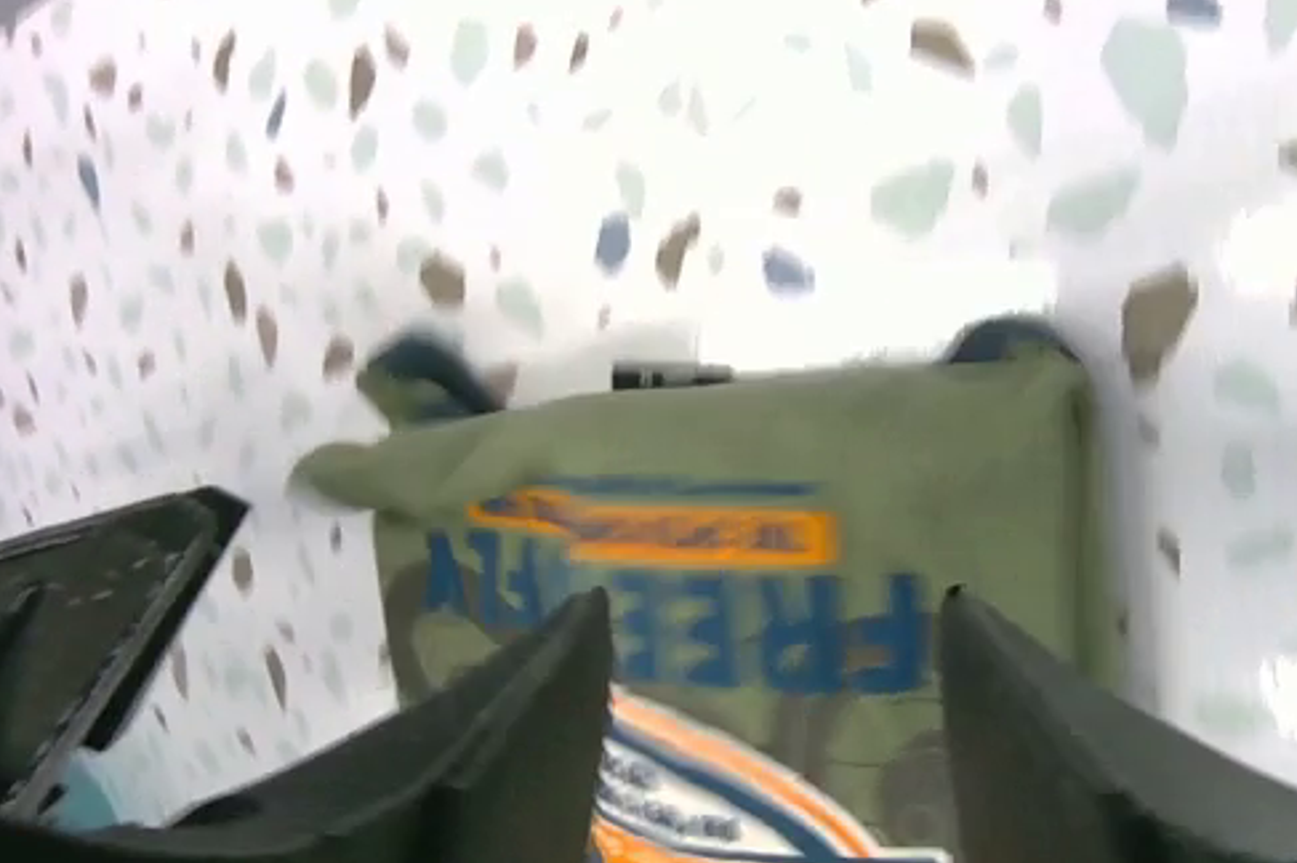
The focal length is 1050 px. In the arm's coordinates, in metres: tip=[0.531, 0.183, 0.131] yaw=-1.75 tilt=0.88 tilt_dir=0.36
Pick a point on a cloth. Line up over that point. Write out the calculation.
Cloth: pixel (776, 528)
Going straight down, the gripper lands at: (985, 526)
Error right in the picture ≈ -0.045 m
Error up in the picture ≈ -0.003 m
Picture right, in the arm's axes = (cos(yaw), sin(yaw)) = (cos(-1.75), sin(-1.75)) = (-0.178, -0.984)
Picture up, in the arm's axes = (-sin(yaw), cos(yaw)) = (0.984, -0.178)
Move = error right × picture right + error up × picture up = -0.045 × (-0.178, -0.984) + (-0.003) × (0.984, -0.178) = (0.005, 0.045) m
Goal = tip + move = (0.531, 0.183) + (0.005, 0.045) = (0.536, 0.228) m
Distance to move = √(0.005² + 0.045²) = 0.045 m
Lined up to begin with (within 0.02 m)? 0.045 ≥ 0.02, so no
